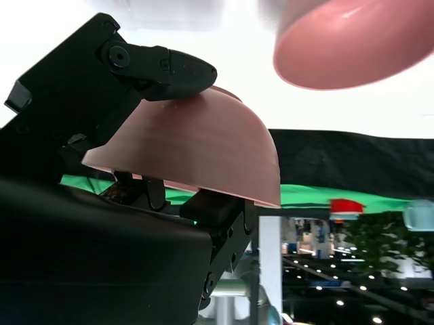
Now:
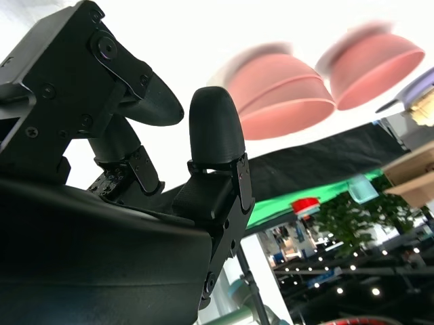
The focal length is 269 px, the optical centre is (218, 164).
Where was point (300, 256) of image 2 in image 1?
[314, 255]
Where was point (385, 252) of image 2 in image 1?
[404, 289]
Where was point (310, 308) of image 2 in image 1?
[304, 305]
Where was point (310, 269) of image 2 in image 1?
[318, 271]
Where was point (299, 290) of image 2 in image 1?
[300, 284]
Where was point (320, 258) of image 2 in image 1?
[333, 265]
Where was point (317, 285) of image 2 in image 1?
[319, 287]
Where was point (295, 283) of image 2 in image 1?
[298, 277]
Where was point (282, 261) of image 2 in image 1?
[294, 252]
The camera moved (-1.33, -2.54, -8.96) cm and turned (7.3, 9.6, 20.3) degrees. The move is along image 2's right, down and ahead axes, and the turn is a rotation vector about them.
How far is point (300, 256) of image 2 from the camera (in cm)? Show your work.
In image 1: (314, 255)
Lens distortion: small
Corrected for the turn = (314, 255) rotated by (-7.3, -9.6, -20.3) degrees = (300, 257)
Parallax in y = 257 - 256 = 1 px, too small to triangulate
Estimated depth ≈ 487.1 cm
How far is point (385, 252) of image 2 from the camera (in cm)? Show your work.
In image 1: (404, 289)
Lens distortion: small
Corrected for the turn = (404, 289) rotated by (-7.3, -9.6, -20.3) degrees = (386, 254)
Parallax in y = 254 - 252 = 2 px, too small to triangulate
Estimated depth ≈ 412.5 cm
